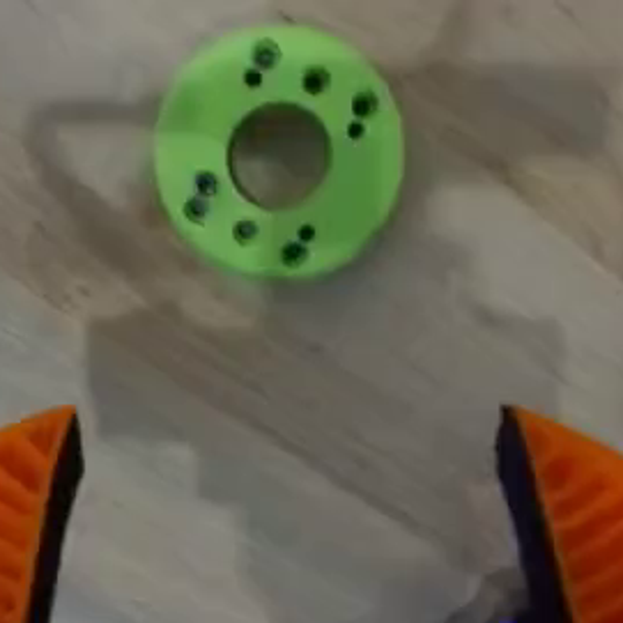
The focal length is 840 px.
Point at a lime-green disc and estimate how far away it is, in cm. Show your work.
Position in the image: (274, 65)
Opposite edges: (155, 152), (403, 152)
Apparent span = 403 − 155 = 248 px
Physical span ≈ 8.7 cm
Distance = focal length × physical span ÷ apparent span = 840 × 8.7 ÷ 248 = 29.5 cm
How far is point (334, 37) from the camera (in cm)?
28.6
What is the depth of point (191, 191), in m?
0.30
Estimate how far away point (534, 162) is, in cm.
32.1
